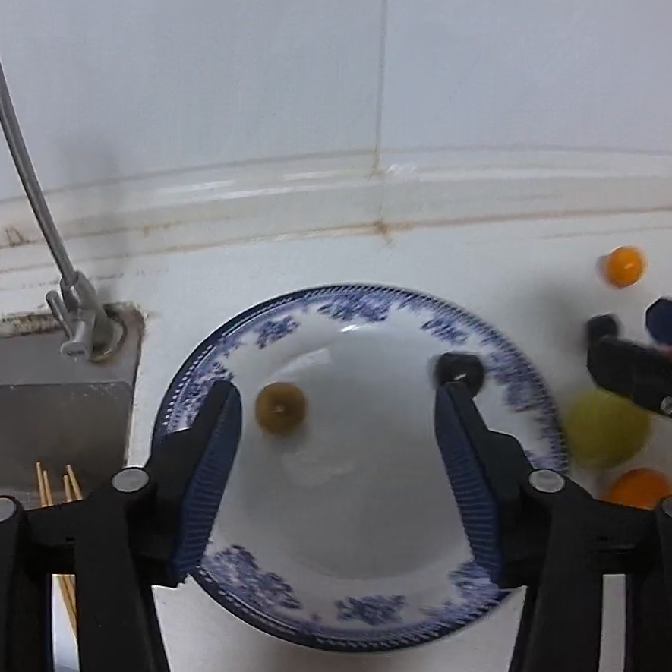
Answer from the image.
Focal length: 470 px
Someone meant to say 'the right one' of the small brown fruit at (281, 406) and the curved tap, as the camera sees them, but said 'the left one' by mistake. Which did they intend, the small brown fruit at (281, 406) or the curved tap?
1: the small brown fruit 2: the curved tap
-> 1
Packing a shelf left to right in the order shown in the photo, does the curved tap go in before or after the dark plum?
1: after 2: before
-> 2
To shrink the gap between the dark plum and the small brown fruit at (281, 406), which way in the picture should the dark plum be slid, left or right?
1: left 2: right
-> 1
